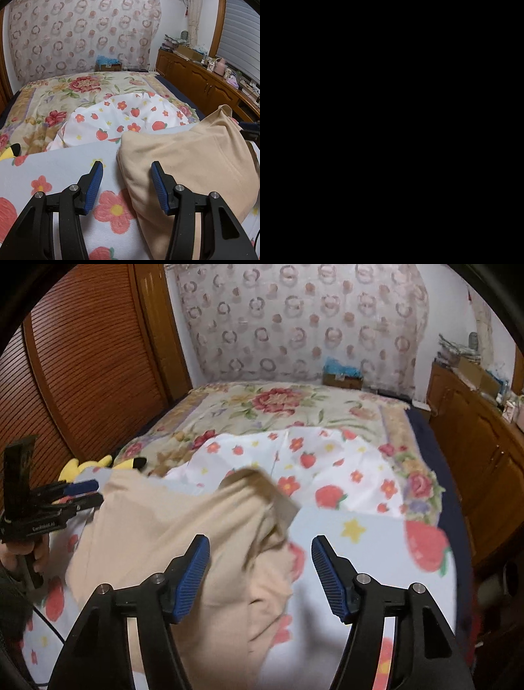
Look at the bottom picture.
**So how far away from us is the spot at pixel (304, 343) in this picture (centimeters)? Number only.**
137.2

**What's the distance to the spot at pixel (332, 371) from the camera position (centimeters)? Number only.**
135.7

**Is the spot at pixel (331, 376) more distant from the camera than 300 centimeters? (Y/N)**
N

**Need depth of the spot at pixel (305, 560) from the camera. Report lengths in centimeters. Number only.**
17.6

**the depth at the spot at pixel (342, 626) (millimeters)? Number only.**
129

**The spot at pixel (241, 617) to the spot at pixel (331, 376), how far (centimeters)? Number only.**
165.2

